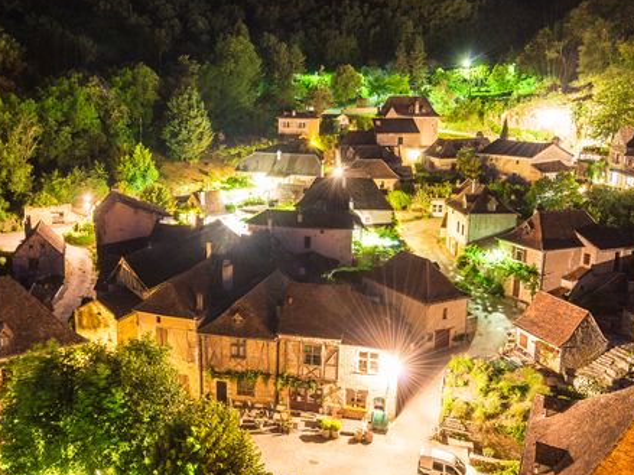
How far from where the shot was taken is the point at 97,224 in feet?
158

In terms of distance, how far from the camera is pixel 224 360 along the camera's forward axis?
31421mm

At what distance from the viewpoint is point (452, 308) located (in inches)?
1456

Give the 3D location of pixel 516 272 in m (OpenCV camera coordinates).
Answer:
(13.68, 2.34, 43.02)

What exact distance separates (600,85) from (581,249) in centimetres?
3635

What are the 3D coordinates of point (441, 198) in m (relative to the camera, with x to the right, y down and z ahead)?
(11.72, -3.99, 58.48)

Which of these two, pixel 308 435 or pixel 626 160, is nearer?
pixel 308 435

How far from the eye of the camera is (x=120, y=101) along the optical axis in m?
70.7

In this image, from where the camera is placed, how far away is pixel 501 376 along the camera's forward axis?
1262 inches

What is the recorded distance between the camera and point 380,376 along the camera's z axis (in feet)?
100

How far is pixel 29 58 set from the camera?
71.0 m

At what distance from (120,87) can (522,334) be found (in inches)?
2395

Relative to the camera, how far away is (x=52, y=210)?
193 feet

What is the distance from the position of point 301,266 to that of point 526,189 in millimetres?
25726

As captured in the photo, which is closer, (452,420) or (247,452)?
(247,452)

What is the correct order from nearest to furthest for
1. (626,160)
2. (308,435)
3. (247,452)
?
(247,452) → (308,435) → (626,160)

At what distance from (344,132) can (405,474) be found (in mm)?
57779

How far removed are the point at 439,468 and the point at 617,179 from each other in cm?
3973

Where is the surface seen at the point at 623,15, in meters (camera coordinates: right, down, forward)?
(41.17, -30.81, 83.62)

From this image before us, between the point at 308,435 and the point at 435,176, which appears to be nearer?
the point at 308,435

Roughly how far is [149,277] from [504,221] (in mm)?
29660

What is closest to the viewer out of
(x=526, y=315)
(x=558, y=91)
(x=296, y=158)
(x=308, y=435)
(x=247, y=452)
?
(x=247, y=452)

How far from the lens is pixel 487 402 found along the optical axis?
30.1 metres
